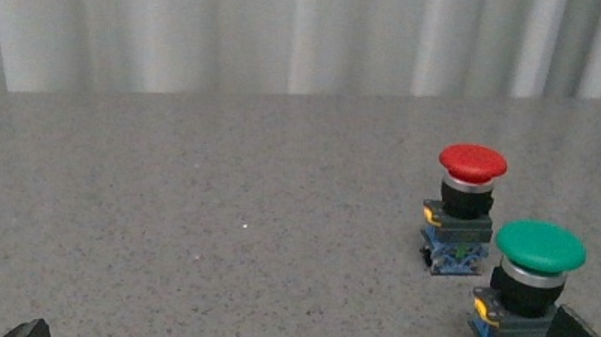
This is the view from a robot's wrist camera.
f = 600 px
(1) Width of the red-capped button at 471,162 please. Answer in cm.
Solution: 3.5
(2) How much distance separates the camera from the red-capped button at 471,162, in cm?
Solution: 34.4
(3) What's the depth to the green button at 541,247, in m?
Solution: 0.269
